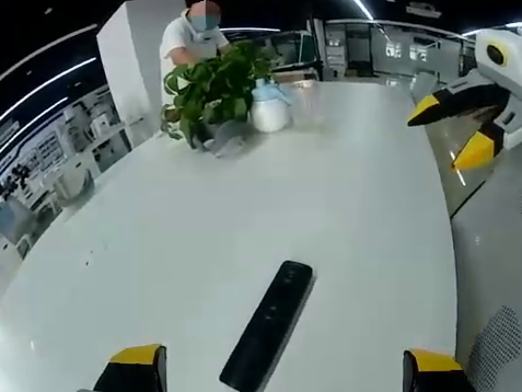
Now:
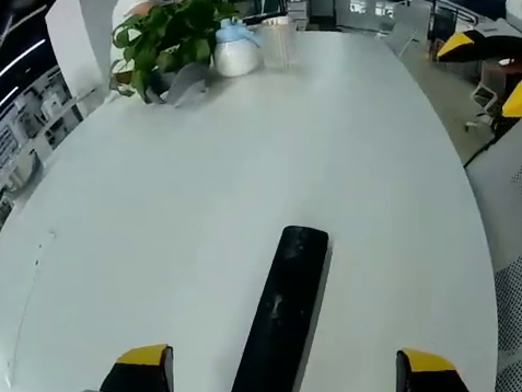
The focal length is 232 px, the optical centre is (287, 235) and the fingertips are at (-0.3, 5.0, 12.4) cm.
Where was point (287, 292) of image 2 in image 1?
[279, 304]
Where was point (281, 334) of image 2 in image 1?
[271, 331]
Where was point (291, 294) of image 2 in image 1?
[281, 305]
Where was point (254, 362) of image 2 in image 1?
[247, 347]
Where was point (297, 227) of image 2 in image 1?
[291, 261]
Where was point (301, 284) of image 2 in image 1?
[289, 300]
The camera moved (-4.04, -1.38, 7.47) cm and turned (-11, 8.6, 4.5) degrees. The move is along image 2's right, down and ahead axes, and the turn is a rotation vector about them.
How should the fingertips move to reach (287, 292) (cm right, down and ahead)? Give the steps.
Match in image 1: (279, 304)
Lens distortion: small
Corrected for the turn = (279, 304) rotated by (11, -8.6, -4.5) degrees = (248, 260)
Parallax in x = 248 - 287 = -39 px
Pixels from centre = 248 - 287 = -39 px
Depth = (focal length · move right - pixels from centre · move ahead) / parallax = (232 · (-4.04) - (-39) · 7.47) / (-39) = (-937.28 - (-291.33)) / (-39) = -645.95 / (-39) = 16.6 cm
Right of the camera = (x - centre x) · depth / focal length = (287 - 287) · 16.6 / 232 = 0.0 cm
Down from the camera = (y - centre y) · depth / focal length = (292 - 235) · 16.6 / 232 = 4.1 cm
From the fingertips = (right, down, depth) - fingertips = (0.0, 4.1, 16.6) - (-0.3, 5.0, 12.4) = (0.3, -0.9, 4.2) cm
Between the fingers? no
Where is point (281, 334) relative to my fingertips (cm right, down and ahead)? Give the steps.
Match in image 1: (271, 331)
Lens distortion: small
Corrected for the turn = (271, 331) rotated by (11, -8.6, -4.5) degrees = (243, 286)
Parallax in y = 286 - 334 = -48 px
Pixels from centre = 286 - 235 = 51 px
Depth = (focal length · move down - pixels from centre · move ahead) / parallax = (232 · (-1.38) - 51 · 7.47) / (-48) = (-320.16 - 380.97) / (-48) = -701.13 / (-48) = 14.6 cm
Right of the camera ≈ -0.4 cm
Down from the camera ≈ 6.7 cm
From the fingertips = (right, down, depth) - fingertips = (-0.4, 6.7, 14.6) - (-0.3, 5.0, 12.4) = (-0.1, 1.7, 2.2) cm
Between the fingers? no
